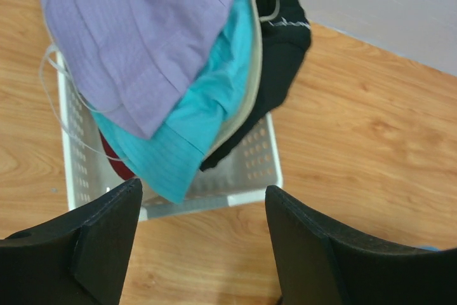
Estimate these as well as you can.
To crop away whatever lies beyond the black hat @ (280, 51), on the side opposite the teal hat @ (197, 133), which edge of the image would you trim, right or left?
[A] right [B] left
A
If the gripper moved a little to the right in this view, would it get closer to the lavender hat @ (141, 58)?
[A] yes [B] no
B
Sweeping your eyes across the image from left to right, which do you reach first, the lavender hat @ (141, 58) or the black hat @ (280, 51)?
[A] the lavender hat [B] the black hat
A
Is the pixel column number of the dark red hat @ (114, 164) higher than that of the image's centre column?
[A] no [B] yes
A
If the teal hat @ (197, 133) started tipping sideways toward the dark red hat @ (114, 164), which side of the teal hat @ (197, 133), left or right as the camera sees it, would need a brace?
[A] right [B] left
B
